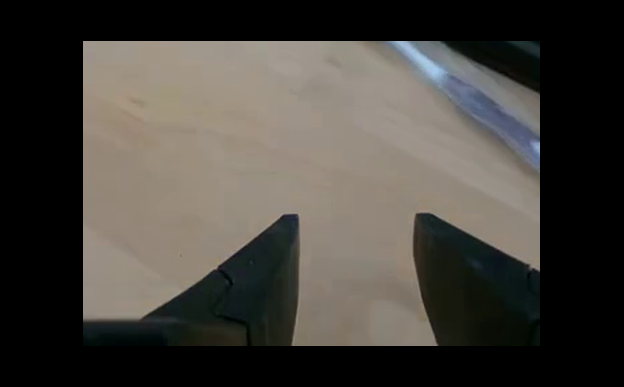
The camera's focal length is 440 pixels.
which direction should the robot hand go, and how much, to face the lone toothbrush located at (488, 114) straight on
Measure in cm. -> 7 cm right and 0 cm up should do it.
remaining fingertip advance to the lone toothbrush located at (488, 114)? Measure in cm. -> It's 10 cm.
